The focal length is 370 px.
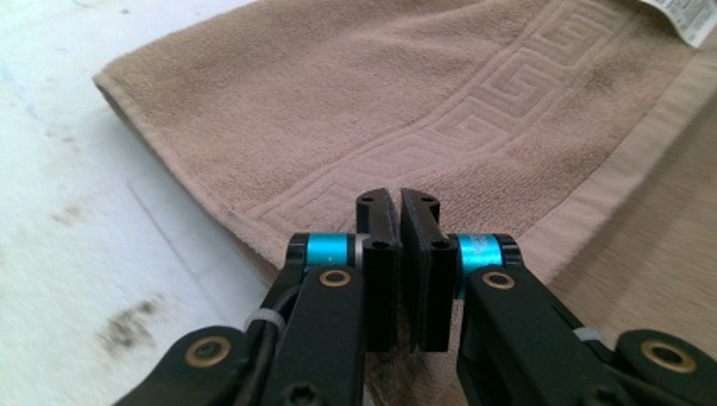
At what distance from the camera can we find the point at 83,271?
157mm

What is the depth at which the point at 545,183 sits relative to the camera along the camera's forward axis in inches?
6.79

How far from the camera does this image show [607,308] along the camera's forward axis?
0.148 meters

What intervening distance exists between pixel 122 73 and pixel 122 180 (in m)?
0.059

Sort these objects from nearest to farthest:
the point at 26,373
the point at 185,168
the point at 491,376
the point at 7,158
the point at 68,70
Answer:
the point at 491,376 → the point at 26,373 → the point at 185,168 → the point at 7,158 → the point at 68,70

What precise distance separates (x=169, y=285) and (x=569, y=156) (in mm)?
195

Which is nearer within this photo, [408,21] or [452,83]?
[452,83]

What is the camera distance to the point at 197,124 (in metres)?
0.196

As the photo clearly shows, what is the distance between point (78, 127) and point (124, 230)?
8.7cm

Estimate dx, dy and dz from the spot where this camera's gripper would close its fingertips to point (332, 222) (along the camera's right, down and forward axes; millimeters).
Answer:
(-21, 1, 49)

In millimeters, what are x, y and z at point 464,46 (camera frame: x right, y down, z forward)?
(67, -99, 232)

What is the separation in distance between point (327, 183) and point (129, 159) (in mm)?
110

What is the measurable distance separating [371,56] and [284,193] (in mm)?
110

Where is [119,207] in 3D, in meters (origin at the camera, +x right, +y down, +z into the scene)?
(-0.116, 0.002, 0.177)

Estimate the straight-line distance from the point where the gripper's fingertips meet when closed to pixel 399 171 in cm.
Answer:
7.0

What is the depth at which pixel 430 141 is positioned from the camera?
194mm

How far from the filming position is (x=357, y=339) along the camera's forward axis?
57 millimetres

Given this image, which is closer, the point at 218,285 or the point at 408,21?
the point at 218,285

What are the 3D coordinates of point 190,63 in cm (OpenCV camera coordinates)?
(-9.6, -7.9, 20.7)

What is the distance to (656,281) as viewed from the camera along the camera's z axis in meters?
0.160

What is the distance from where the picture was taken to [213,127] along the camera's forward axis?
19.5 centimetres

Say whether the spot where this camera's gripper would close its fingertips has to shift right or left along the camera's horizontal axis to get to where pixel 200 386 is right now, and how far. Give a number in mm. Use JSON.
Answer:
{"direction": "left", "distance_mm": 31}

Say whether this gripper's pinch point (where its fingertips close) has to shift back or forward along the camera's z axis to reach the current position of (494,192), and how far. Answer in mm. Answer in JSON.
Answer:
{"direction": "forward", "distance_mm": 56}

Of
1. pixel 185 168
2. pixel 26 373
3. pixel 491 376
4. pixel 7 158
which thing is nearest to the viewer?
pixel 491 376

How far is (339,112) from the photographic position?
0.675ft

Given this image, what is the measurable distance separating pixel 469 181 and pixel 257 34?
0.154 metres
